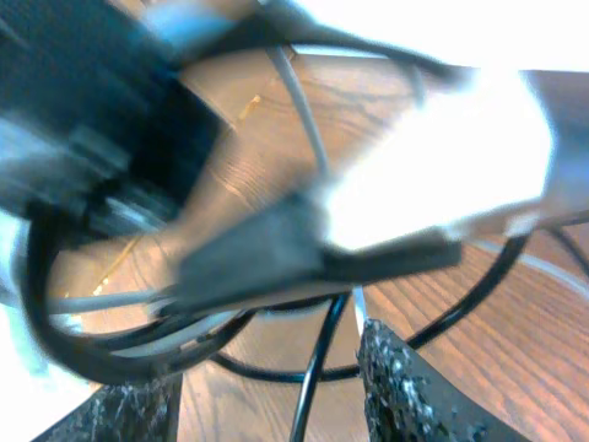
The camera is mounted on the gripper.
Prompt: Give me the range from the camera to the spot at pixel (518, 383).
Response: 34.1 centimetres

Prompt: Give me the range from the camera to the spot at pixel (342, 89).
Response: 74.2 centimetres

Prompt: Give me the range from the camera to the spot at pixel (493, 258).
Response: 40.9 centimetres

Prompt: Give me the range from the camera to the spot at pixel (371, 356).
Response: 8.7 centimetres

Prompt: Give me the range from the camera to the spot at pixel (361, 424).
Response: 39.5 centimetres

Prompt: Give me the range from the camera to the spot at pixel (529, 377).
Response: 33.9 centimetres

